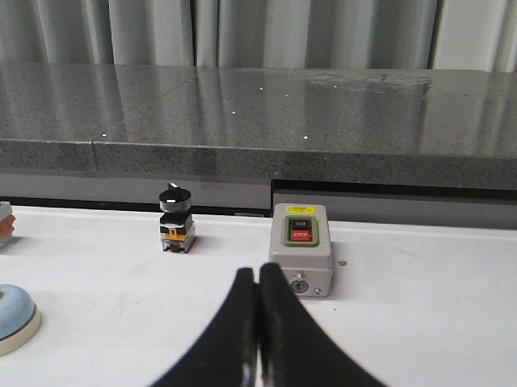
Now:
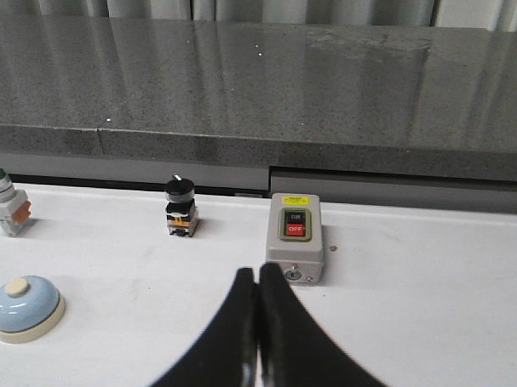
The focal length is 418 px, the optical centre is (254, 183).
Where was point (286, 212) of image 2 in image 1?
[290, 219]
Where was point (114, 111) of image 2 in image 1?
[111, 128]
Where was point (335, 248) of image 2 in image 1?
[344, 263]
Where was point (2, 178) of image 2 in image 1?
out of view
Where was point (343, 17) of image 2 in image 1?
[342, 62]
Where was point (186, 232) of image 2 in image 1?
[182, 248]
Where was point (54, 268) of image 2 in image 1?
[33, 283]
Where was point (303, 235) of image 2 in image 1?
[309, 240]
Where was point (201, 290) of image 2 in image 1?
[196, 304]
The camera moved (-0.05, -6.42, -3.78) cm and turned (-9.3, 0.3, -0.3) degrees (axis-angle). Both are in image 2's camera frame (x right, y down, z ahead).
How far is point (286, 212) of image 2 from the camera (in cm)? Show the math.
Same point in image 1: (290, 219)
Lens distortion: small
Corrected for the turn = (290, 219) rotated by (9.3, -0.3, 0.3) degrees = (288, 151)
Parallax in y = 151 − 212 = -61 px
Pixels from centre = 151 − 183 = -32 px
Depth = (focal length × move down − pixels from centre × move ahead) ÷ parallax = (418 × (-6.42) − (-32) × (-3.78)) ÷ (-61) = (-2683.56 − 120.96) ÷ (-61) = -2804.52 ÷ (-61) = 46.0 cm
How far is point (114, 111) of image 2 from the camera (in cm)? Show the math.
Same point in image 1: (111, 128)
Lens distortion: small
Corrected for the turn = (111, 128) rotated by (9.3, -0.3, 0.3) degrees = (104, 56)
Parallax in y = 56 − 111 = -55 px
Pixels from centre = 56 − 183 = -127 px
Depth = (focal length × move down − pixels from centre × move ahead) ÷ parallax = (418 × (-6.42) − (-127) × (-3.78)) ÷ (-55) = (-2683.56 − 480.06) ÷ (-55) = -3163.62 ÷ (-55) = 57.5 cm
